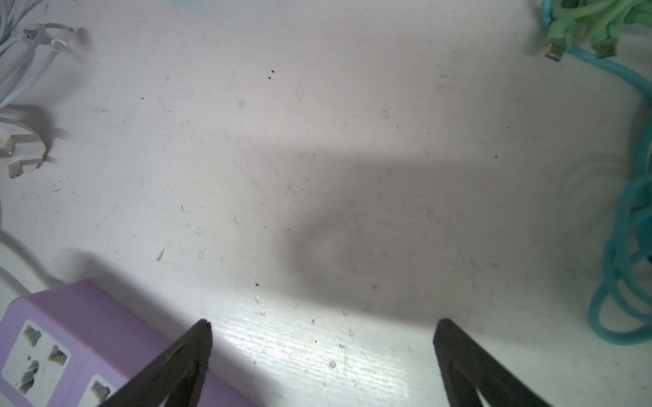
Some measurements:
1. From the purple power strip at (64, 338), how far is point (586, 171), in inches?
11.5 inches
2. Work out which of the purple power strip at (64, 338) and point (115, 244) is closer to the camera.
the purple power strip at (64, 338)
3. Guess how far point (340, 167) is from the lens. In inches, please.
5.5 inches
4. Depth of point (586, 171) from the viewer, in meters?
0.123 meters
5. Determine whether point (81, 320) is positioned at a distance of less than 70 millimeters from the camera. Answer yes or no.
no
